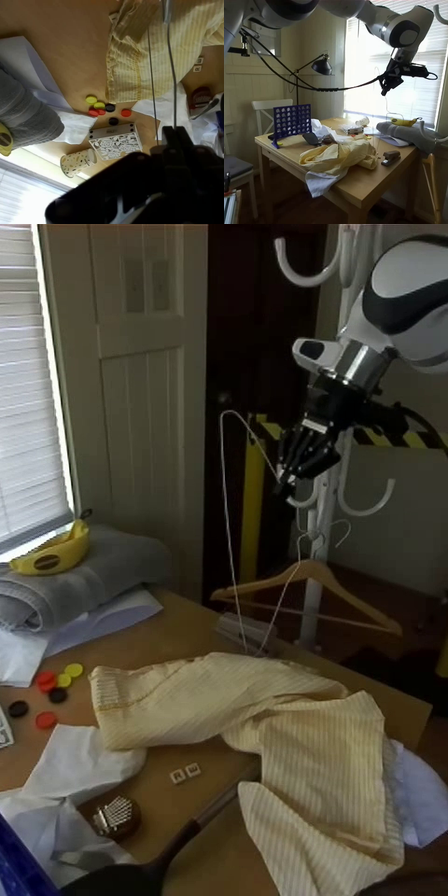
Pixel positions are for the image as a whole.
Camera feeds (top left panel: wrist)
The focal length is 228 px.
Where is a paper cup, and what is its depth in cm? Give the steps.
Location: (78, 161)
Edges: (61, 168), (96, 158)
Size in pixels = sqrt((96 - 61)**2 + (168 - 158)**2) = 36 px
Actual size ~ 12.6 cm
Distance = focal length * actual size / size in pixels = 228 * 12.6 / 36 = 79.8 cm
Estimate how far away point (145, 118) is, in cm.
71.5
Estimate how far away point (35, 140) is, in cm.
58.6
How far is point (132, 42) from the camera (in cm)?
43.6
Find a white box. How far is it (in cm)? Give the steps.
Location: (116, 143)
Edges: (91, 146), (139, 138)
Size in pixels = sqrt((139 - 91)**2 + (146 - 138)**2) = 49 px
Actual size ~ 15.7 cm
Distance = focal length * actual size / size in pixels = 228 * 15.7 / 49 = 73.1 cm
